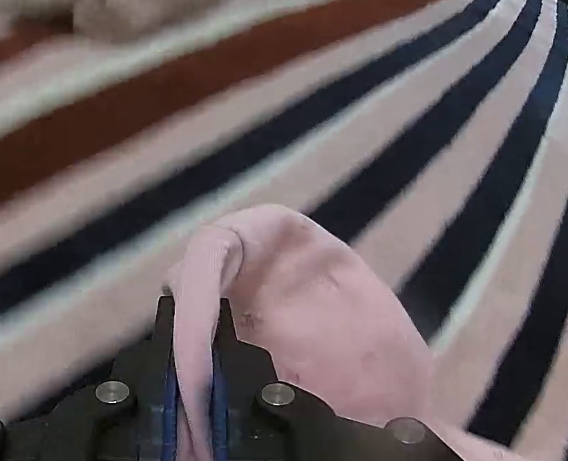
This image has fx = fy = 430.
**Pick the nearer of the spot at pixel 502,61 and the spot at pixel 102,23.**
the spot at pixel 102,23

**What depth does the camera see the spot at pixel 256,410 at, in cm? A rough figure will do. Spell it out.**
eight centimetres

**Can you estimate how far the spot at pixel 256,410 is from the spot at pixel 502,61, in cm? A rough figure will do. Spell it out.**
forty-seven centimetres

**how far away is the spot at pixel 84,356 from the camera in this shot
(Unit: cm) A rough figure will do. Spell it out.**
sixteen centimetres

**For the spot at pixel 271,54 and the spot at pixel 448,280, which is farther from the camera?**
the spot at pixel 271,54

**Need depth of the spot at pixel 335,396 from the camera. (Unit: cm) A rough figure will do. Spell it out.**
fourteen centimetres

